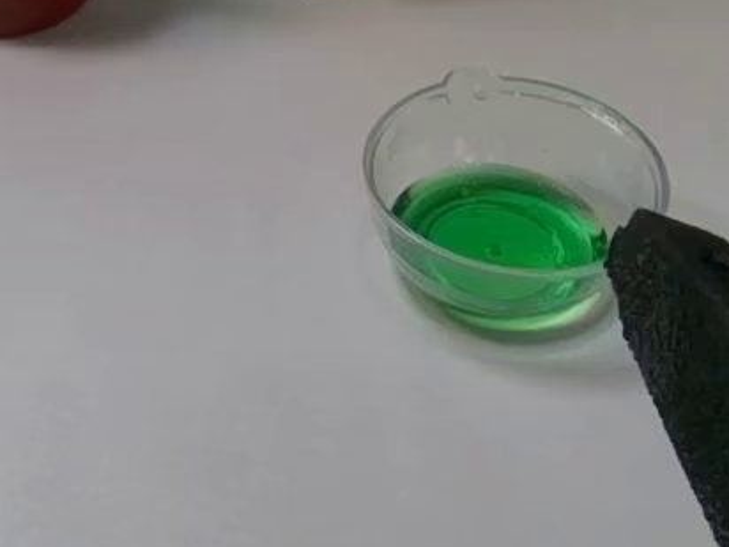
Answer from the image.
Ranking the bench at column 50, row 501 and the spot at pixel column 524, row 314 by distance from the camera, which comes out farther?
the spot at pixel column 524, row 314
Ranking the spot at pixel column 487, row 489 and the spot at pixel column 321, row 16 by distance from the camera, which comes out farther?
the spot at pixel column 321, row 16
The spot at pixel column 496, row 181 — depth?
41.3 cm
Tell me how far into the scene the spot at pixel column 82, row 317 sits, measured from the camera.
36.4 cm
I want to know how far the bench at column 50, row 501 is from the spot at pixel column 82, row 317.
6.9 cm
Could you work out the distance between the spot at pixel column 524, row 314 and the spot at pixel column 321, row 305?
6.2 cm
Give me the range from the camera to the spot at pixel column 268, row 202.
40.8 cm
